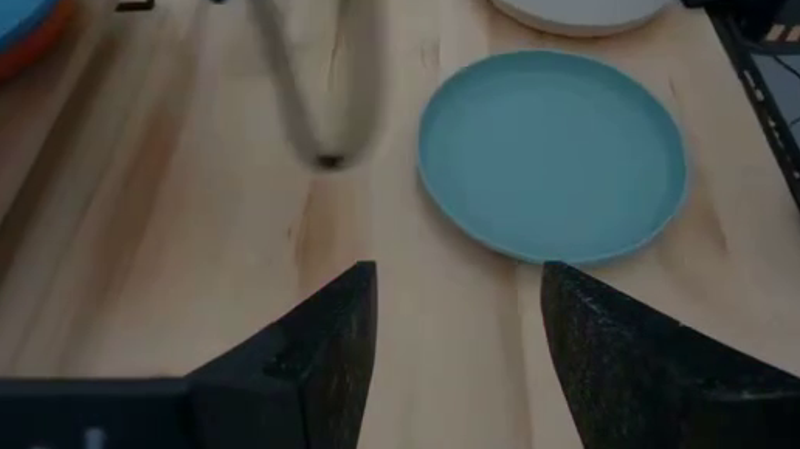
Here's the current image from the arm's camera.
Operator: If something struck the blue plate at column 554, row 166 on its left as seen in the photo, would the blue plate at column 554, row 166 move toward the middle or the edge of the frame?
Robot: the edge
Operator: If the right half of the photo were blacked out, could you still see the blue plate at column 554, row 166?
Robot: no
